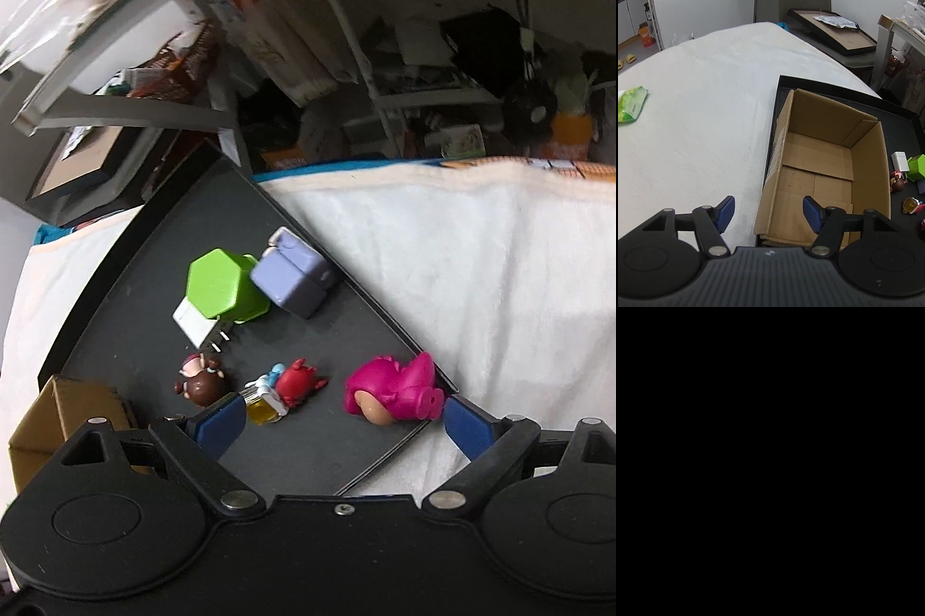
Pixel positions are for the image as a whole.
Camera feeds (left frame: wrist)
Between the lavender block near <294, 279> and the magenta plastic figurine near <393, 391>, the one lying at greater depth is the lavender block.
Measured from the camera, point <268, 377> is 222mm away.
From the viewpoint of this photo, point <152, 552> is 41mm away.
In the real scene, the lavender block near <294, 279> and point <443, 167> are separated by 137mm, point to point.
